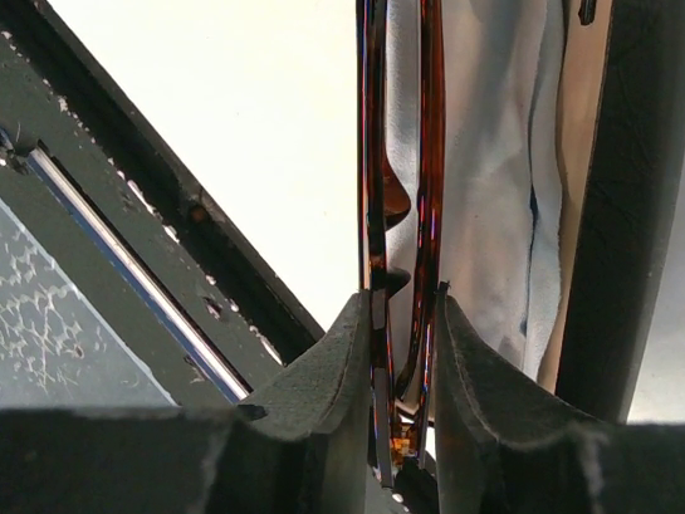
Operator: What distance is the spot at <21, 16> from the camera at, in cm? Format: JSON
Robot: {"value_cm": 28.3}
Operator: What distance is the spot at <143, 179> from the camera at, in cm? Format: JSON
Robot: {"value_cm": 28.4}
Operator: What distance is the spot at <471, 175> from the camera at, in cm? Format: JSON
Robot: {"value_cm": 17.1}
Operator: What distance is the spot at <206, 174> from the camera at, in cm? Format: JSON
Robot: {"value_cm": 25.1}
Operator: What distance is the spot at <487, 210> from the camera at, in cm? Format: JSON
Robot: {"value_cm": 17.4}
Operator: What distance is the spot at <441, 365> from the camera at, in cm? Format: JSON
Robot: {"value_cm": 9.9}
